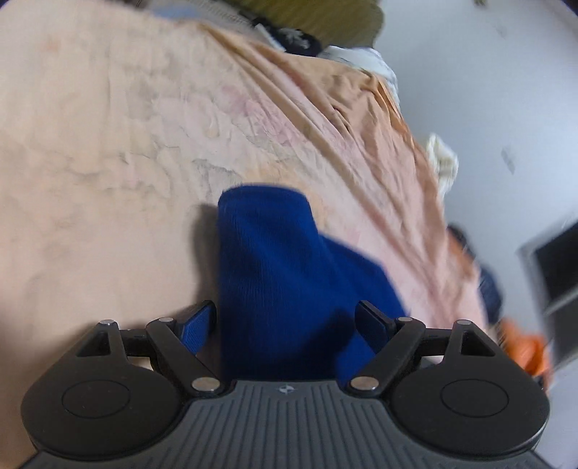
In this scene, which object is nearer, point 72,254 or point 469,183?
point 72,254

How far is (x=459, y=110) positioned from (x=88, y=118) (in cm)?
212.0

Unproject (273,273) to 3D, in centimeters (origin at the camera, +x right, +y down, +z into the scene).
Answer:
(-0.6, 1.7, 13.5)

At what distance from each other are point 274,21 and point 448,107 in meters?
1.35

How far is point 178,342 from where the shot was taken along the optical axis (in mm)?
79

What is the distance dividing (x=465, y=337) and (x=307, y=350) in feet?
0.24

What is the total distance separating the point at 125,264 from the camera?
12.1 cm

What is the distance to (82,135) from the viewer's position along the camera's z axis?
129 millimetres

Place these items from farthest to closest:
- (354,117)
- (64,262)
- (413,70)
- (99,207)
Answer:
(413,70)
(354,117)
(99,207)
(64,262)

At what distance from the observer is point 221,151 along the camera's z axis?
220mm

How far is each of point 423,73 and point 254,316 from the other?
2249 millimetres

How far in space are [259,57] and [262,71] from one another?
32 mm

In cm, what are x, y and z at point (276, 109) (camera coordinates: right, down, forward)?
(-1.4, -18.0, 34.2)

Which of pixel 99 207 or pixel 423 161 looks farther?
pixel 423 161

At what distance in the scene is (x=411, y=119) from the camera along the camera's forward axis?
1.73 metres

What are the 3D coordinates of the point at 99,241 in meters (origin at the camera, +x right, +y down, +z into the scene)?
(-0.096, 0.001, 0.115)

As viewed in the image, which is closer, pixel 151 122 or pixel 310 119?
pixel 151 122

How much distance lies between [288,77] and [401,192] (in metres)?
0.29

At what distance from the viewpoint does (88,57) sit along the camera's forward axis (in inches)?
6.09

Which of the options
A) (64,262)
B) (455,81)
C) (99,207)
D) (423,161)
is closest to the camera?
(64,262)

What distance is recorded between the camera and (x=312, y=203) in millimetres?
274

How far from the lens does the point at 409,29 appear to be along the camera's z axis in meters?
1.34

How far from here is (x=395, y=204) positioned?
41.9 centimetres
